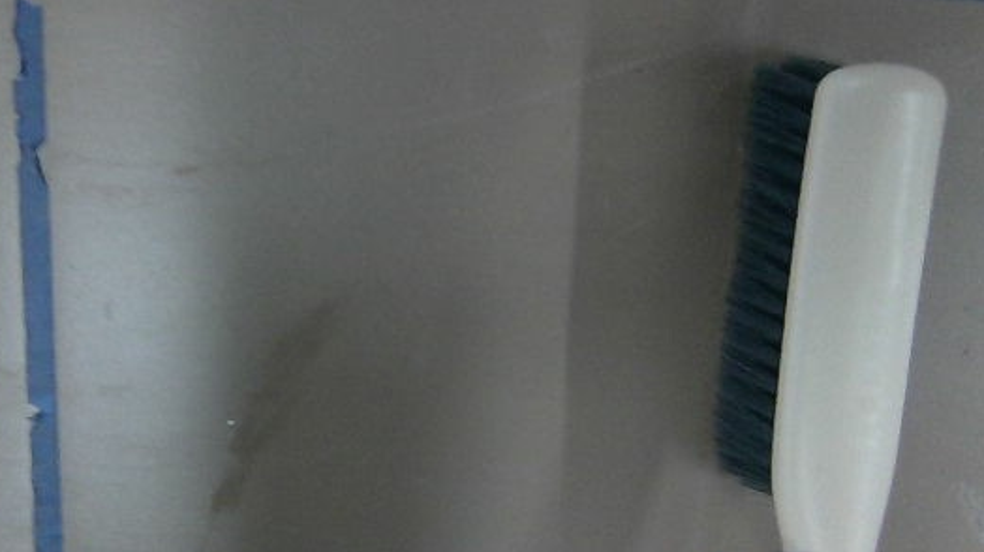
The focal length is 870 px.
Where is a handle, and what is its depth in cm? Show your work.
Pixel: (879, 113)
Edges: (785, 325), (910, 342)
Span in pixels = √((910 - 785)² + (342 - 325)²) = 126 px
Actual span ≈ 3.6 cm
Depth = focal length · actual span / span in pixels = 870 · 3.6 / 126 = 24.9 cm
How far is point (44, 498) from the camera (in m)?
0.309
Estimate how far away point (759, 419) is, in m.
0.313
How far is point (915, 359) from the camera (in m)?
0.314
